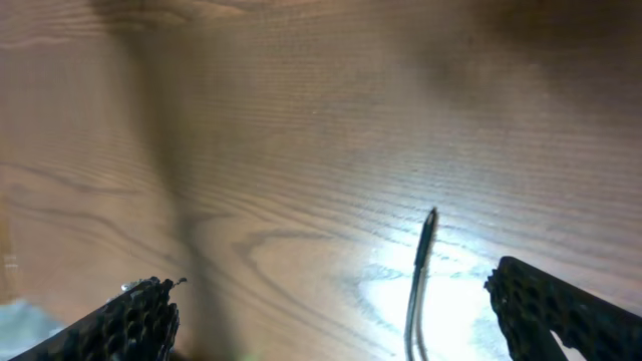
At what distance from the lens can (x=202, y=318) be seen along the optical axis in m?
0.356

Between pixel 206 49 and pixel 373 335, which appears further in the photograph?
pixel 206 49

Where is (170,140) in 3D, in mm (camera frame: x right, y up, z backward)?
(-157, 41, -346)

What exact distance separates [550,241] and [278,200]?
0.196 m

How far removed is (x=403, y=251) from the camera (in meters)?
0.234

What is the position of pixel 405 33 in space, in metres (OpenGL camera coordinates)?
(0.058, 0.096, -0.214)

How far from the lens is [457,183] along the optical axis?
210 millimetres

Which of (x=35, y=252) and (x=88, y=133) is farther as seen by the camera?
(x=35, y=252)

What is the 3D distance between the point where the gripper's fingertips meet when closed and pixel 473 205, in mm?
152

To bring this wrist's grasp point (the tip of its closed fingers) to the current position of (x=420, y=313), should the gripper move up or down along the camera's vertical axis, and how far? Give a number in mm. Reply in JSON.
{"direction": "down", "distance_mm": 62}

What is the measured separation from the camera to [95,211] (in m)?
0.440

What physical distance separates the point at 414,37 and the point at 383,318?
0.203 m

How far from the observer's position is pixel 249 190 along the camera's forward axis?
299 mm

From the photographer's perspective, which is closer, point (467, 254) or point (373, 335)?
point (467, 254)

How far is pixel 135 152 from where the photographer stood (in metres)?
0.379

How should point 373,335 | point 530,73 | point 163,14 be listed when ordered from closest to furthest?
point 530,73
point 373,335
point 163,14

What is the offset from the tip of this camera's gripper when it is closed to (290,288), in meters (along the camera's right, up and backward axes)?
(-0.024, -0.062, -0.195)

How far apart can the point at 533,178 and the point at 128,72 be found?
403 mm

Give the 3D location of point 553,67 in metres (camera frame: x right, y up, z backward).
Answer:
(0.130, 0.062, -0.179)

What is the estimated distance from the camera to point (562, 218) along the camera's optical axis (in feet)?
0.608

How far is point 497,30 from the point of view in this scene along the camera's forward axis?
189 mm

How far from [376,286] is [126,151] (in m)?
0.328

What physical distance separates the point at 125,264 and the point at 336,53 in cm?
37.8

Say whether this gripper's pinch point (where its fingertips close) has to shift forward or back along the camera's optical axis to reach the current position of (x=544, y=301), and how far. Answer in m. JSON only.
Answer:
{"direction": "back", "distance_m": 0.022}

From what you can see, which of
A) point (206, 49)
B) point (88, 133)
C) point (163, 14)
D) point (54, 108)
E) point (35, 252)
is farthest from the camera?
point (35, 252)

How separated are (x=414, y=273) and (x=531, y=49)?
0.158 m

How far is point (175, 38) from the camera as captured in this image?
32.2cm
